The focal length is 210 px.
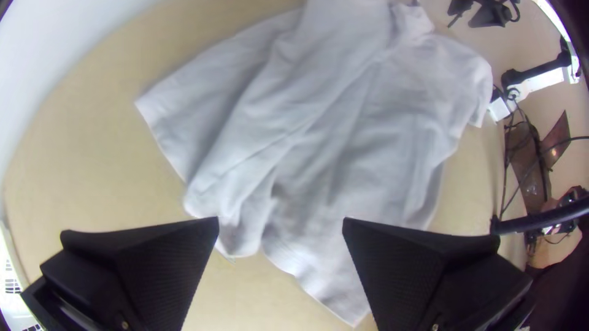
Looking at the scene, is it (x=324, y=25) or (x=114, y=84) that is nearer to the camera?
(x=114, y=84)

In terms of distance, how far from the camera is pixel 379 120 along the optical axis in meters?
0.223

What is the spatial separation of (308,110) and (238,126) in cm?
8.1

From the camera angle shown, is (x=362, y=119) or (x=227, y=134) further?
(x=362, y=119)

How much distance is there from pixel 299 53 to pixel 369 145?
0.146 m

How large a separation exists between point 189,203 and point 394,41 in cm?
40.6

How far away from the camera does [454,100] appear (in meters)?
0.260

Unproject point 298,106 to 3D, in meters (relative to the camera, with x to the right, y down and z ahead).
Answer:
(0.020, -0.067, 0.218)

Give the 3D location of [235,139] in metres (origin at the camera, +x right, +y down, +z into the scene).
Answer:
(-0.037, -0.026, 0.177)

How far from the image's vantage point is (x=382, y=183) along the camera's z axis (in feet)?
0.658

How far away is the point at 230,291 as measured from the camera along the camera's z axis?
0.162m

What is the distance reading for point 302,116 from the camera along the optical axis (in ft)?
0.706

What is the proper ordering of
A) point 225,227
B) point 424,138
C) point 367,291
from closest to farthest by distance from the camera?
point 367,291 → point 225,227 → point 424,138

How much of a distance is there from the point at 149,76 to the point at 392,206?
12.38 inches

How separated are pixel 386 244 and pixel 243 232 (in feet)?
0.433

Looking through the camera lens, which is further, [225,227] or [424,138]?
[424,138]

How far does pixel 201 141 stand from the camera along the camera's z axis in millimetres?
194

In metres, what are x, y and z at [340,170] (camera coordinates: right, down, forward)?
(0.061, 0.000, 0.206)

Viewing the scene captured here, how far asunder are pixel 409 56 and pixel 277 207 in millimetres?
351

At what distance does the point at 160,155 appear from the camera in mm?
184

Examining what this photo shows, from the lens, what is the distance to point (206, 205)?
0.522 feet

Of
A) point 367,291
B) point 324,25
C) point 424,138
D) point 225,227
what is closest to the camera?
point 367,291

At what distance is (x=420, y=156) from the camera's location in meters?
0.208
